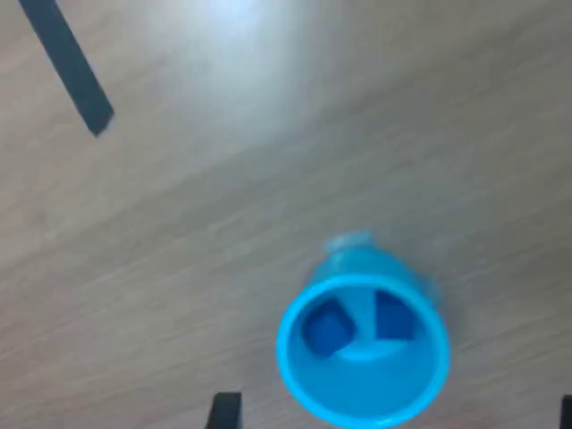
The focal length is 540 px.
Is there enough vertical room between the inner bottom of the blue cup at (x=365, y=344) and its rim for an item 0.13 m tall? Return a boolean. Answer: false
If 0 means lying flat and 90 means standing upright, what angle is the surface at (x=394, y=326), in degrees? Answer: 12°
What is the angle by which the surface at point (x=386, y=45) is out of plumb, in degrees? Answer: 90°
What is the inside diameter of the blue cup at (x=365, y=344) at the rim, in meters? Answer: 0.09 m
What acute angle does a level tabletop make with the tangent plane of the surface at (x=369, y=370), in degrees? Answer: 87°
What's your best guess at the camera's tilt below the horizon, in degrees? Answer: 71°
